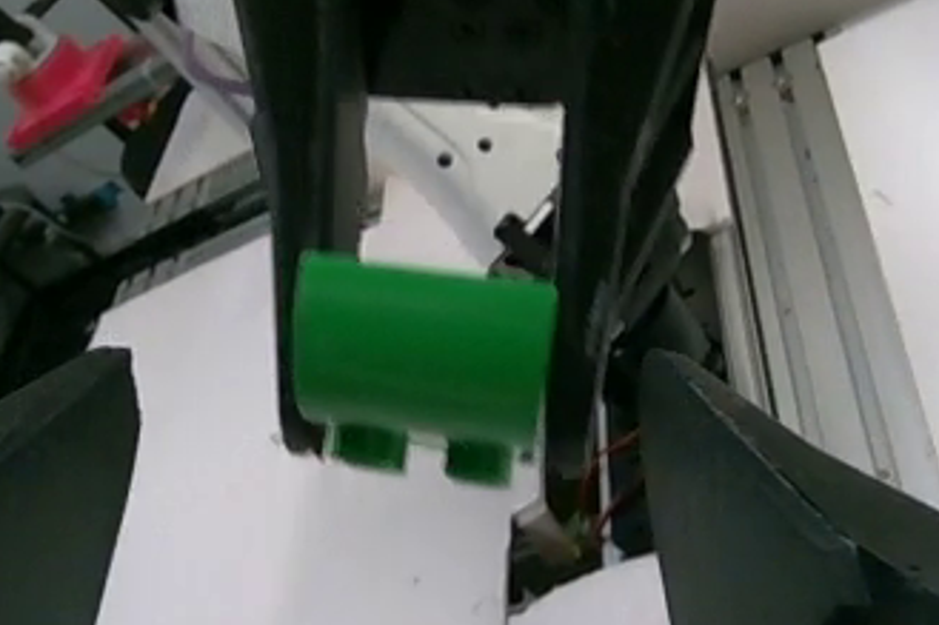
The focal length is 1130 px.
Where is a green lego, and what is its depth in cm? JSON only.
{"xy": [420, 358], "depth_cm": 14.2}
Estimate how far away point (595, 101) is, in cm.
15.6
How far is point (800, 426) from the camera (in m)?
0.544
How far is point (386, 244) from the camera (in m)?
0.853
